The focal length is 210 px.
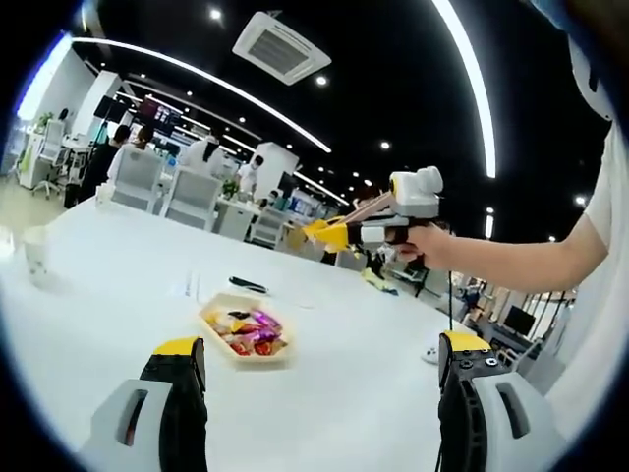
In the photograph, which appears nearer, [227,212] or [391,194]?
[391,194]

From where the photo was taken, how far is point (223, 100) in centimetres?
378.9

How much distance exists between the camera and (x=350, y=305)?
849 millimetres

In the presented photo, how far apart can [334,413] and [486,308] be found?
583.7 cm

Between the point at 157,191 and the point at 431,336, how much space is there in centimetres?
226.1

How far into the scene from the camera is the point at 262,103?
3.01m

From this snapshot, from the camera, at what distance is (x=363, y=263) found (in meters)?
1.89

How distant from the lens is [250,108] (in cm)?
403.3

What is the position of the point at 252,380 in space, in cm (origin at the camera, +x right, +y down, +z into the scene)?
(-10.6, 22.2, 26.8)

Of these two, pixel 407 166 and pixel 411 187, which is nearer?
pixel 411 187

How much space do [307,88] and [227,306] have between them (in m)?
3.38

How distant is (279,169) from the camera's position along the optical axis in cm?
512.9

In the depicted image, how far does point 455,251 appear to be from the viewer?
0.26 meters

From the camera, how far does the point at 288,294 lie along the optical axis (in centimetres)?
68.8

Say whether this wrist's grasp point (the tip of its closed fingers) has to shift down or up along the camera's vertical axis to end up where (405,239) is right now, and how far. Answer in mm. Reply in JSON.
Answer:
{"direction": "up", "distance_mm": 53}

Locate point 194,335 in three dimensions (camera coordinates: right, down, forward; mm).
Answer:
(-220, 167, 294)

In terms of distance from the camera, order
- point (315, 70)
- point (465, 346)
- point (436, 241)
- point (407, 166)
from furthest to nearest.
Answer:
point (407, 166) > point (315, 70) > point (436, 241) > point (465, 346)

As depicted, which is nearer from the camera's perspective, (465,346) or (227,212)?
(465,346)

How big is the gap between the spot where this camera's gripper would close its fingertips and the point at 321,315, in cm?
55.2

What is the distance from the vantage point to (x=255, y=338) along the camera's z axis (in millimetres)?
339

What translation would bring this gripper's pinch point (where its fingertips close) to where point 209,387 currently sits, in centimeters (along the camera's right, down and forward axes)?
(-15.0, 15.6, 8.5)

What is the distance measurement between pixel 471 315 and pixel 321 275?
531.5 cm

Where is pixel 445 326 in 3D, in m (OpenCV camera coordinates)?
(0.847, 0.571, 1.120)

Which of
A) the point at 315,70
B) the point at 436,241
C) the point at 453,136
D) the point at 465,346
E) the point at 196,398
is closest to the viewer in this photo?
the point at 196,398

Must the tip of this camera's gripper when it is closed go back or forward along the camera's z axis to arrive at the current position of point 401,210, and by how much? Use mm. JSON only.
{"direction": "forward", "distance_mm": 148}

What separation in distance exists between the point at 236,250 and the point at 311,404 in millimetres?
755

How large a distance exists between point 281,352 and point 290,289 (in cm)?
38.3
